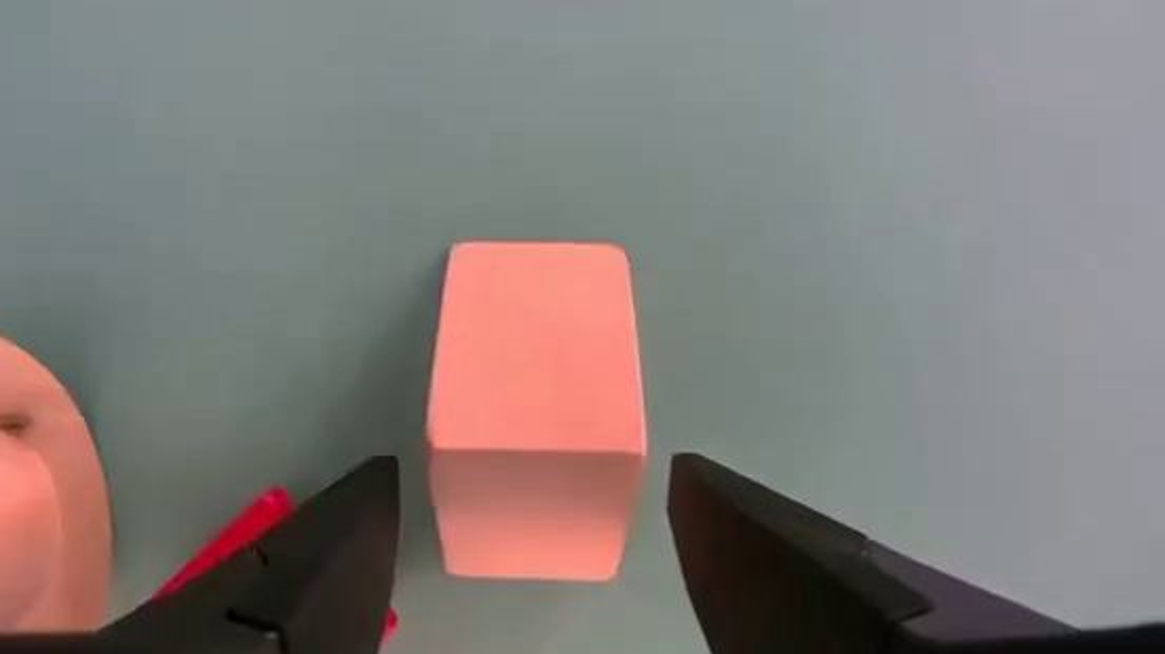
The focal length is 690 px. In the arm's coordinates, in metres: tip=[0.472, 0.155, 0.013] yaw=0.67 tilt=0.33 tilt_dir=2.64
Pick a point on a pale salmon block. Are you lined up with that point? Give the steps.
Pale salmon block: at (532, 431)
Where the gripper would land: (551, 490)
Offset right in the image ≈ -0.001 m
Offset up in the image ≈ 0.013 m
Image right, in the arm's axes = (cos(yaw), sin(yaw)) = (cos(0.67), sin(0.67)) = (0.784, 0.621)
Image up, in the arm's axes = (-sin(yaw), cos(yaw)) = (-0.621, 0.784)
Move = offset right × image right + offset up × image up = -0.001 × (0.784, 0.621) + 0.013 × (-0.621, 0.784) = (-0.009, 0.010) m
New position = tip + move = (0.472, 0.155) + (-0.009, 0.010) = (0.463, 0.165) m
Length of the move = √((-0.009)² + 0.010²) = 0.013 m
Lined up (within 0.02 m)? 0.013 < 0.02, so yes
